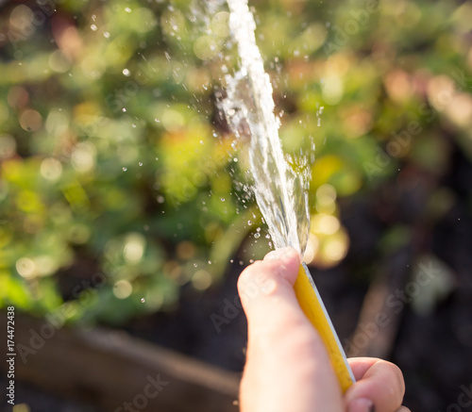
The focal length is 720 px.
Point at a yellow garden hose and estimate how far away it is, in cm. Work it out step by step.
Pixel: (322, 325)
Edge pixels: (300, 265), (349, 386)
Apparent span = √((349 - 300)² + (386 - 265)²) = 131 px
Real span ≈ 7.5 cm
Depth = focal length × real span / apparent span = 720 × 7.5 / 131 = 41.2 cm
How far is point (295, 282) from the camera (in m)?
0.425
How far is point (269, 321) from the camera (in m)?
0.392
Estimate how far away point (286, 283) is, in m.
0.413
